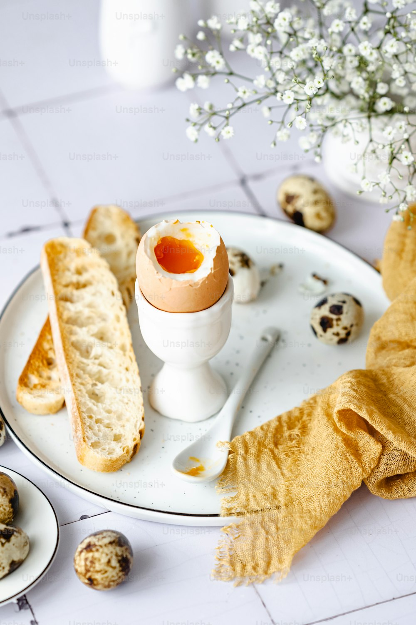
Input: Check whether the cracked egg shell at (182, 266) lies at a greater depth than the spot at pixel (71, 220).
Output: no
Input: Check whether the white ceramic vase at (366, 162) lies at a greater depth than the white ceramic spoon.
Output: yes
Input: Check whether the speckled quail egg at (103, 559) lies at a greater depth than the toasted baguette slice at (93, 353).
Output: no
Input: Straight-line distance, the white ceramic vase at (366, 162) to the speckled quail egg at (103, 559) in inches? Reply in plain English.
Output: roughly 11.5 inches
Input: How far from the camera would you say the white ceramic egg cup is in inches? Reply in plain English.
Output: About 19.5 inches.
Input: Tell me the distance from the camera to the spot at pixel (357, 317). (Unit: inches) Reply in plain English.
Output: It's 22.1 inches away.
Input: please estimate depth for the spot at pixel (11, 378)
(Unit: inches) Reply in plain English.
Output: Around 21.7 inches.
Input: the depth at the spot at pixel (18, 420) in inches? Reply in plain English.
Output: 20.9 inches, roughly.
